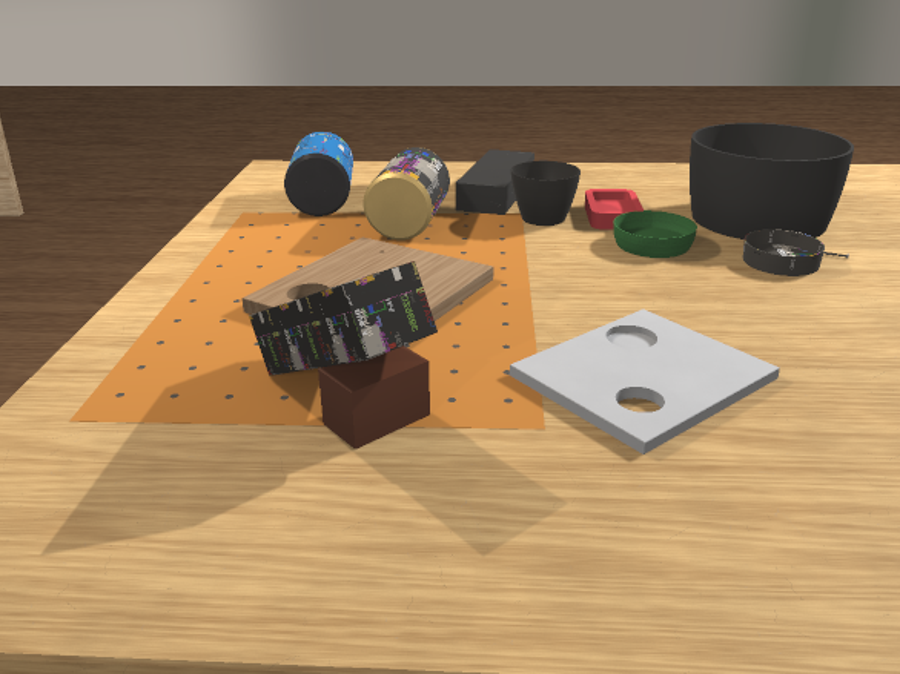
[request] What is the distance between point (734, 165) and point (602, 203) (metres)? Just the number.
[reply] 0.166
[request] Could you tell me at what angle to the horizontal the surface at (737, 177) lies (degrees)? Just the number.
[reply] 87
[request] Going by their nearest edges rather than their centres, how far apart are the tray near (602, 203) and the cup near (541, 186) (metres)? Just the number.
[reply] 0.019
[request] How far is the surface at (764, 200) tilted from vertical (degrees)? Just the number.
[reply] 6
